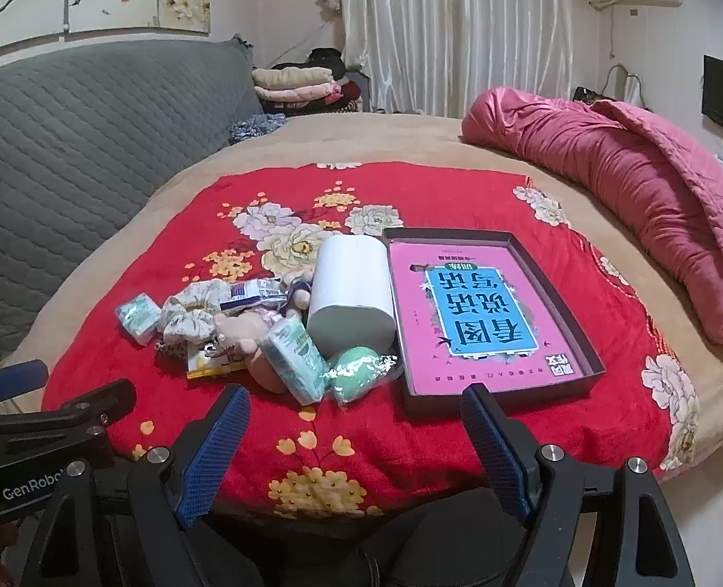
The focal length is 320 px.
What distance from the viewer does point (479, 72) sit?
7.485ft

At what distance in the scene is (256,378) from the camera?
301mm

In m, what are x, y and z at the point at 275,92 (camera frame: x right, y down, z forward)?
(-0.540, -1.274, 1.695)

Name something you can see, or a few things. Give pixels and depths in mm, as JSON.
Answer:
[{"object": "pink box", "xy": [473, 320], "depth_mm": 378}]

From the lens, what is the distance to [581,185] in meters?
0.845

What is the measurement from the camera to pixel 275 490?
24.2 cm

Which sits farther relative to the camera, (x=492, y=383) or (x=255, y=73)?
(x=255, y=73)

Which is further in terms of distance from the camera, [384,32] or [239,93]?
[384,32]

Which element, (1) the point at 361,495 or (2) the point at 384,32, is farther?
(2) the point at 384,32

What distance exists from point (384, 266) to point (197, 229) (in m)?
0.436

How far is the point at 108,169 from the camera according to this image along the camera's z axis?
0.634 metres

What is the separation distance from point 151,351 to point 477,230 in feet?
1.695

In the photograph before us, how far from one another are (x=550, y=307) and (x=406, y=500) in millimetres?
311

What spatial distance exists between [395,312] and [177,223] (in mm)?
542

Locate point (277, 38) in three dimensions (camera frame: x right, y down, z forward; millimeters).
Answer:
(-720, -2235, 2081)

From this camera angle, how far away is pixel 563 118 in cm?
85.2

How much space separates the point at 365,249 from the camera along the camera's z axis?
0.371 m

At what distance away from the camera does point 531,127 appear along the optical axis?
934 mm
